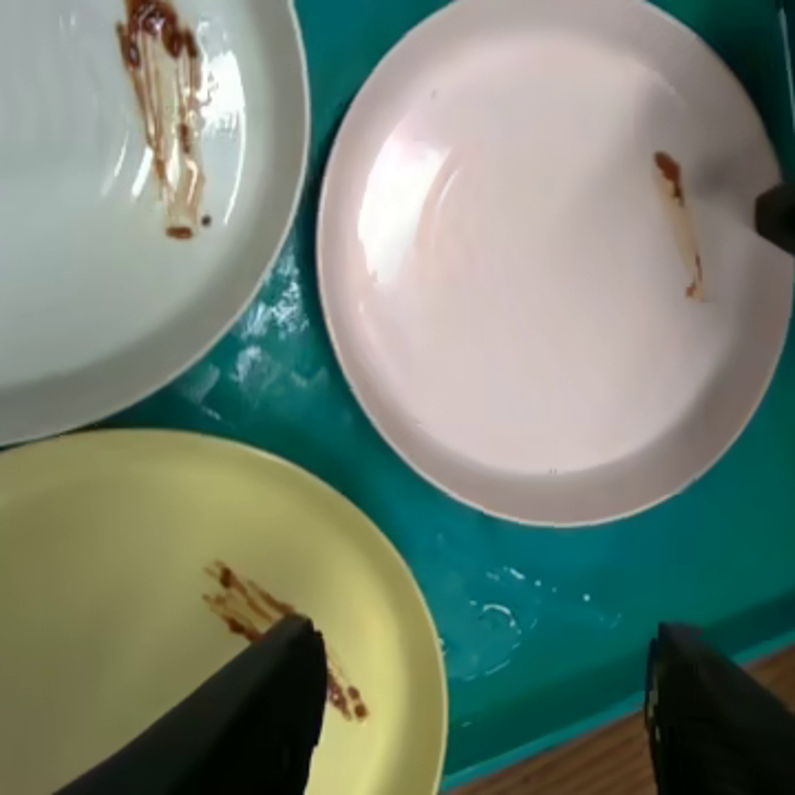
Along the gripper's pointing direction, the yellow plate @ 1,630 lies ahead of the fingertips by 82 mm.
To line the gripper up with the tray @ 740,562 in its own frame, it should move 111 mm right and 128 mm down.
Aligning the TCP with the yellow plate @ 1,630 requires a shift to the left.
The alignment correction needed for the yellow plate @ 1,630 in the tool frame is 138 mm left and 76 mm down.
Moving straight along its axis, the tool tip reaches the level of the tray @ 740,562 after 178 mm.
